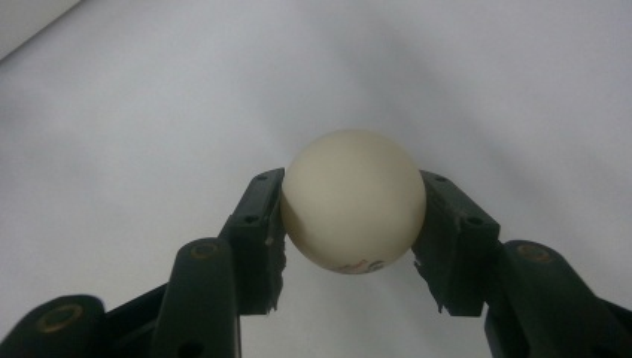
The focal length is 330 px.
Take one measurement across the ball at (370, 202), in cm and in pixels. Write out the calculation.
Actual span ≈ 3.8 cm
Edge pixels: (282, 202), (424, 202)
Span in the image = 424 − 282 = 142 px
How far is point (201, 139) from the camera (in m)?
0.184
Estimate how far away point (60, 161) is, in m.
0.185
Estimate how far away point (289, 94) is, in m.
0.185
